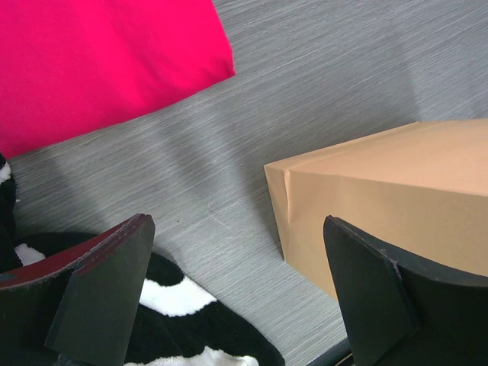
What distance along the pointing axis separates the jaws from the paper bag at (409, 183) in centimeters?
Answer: 0.5 centimeters.
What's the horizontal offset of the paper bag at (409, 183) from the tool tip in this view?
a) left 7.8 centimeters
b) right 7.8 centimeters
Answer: b
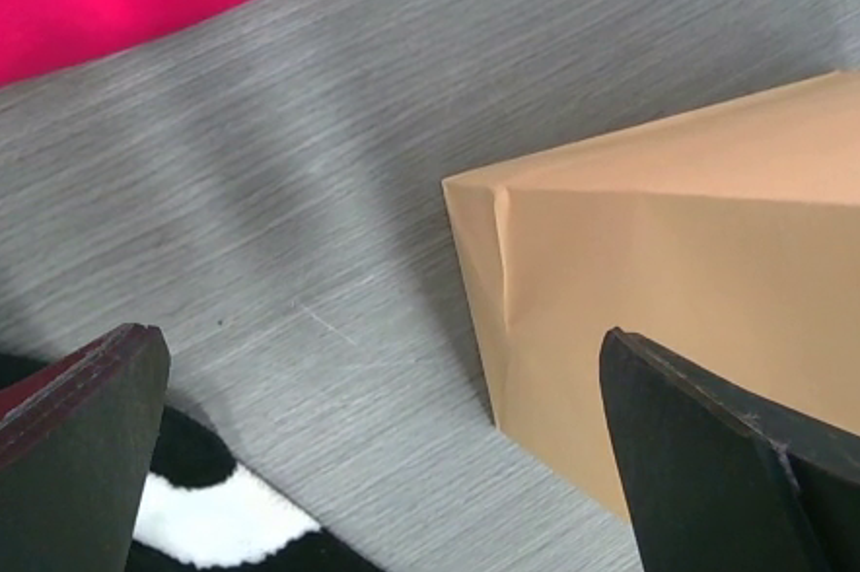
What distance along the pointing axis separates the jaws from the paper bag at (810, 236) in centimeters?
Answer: 0.5 centimeters.
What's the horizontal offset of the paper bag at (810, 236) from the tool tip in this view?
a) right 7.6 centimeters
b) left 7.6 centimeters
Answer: a
